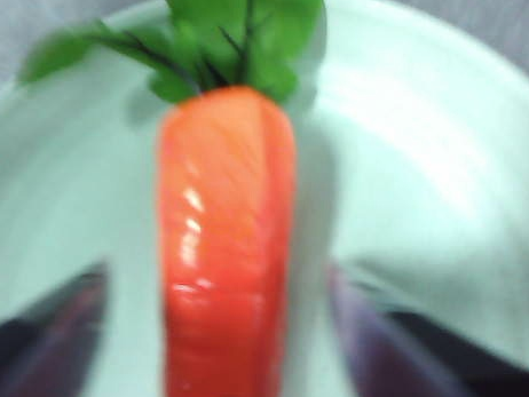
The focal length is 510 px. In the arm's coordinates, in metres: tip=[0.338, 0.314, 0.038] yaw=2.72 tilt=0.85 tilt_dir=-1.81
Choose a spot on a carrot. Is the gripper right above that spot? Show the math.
Carrot: at (227, 143)
Spot straight below the gripper: (219, 270)
Error right in the picture ~ 0.006 m
Error up in the picture ~ 0.026 m
Picture right, in the arm's axes = (cos(yaw), sin(yaw)) = (cos(2.72), sin(2.72)) = (-0.912, 0.409)
Picture up, in the arm's axes = (-sin(yaw), cos(yaw)) = (-0.409, -0.912)
Move = error right * picture right + error up * picture up = 0.006 * (-0.912, 0.409) + 0.026 * (-0.409, -0.912) = (-0.016, -0.021) m
New position = tip + move = (0.338, 0.314) + (-0.016, -0.021) = (0.322, 0.293) m
Length of the move = sqrt((-0.016)**2 + (-0.021)**2) = 0.026 m
Lined up (within 0.02 m)? 0.026 >= 0.02, so no
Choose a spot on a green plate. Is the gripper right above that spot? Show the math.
Green plate: at (437, 192)
Spot straight below the gripper: (219, 270)
Error right in the picture ~ 0.061 m
Error up in the picture ~ 0.024 m
Picture right, in the arm's axes = (cos(yaw), sin(yaw)) = (cos(2.72), sin(2.72)) = (-0.912, 0.409)
Picture up, in the arm's axes = (-sin(yaw), cos(yaw)) = (-0.409, -0.912)
Move = error right * picture right + error up * picture up = 0.061 * (-0.912, 0.409) + 0.024 * (-0.409, -0.912) = (-0.065, 0.003) m
New position = tip + move = (0.338, 0.314) + (-0.065, 0.003) = (0.273, 0.317) m
Length of the move = sqrt((-0.065)**2 + 0.003**2) = 0.065 m
Lined up (within 0.02 m)? 0.065 >= 0.02, so no
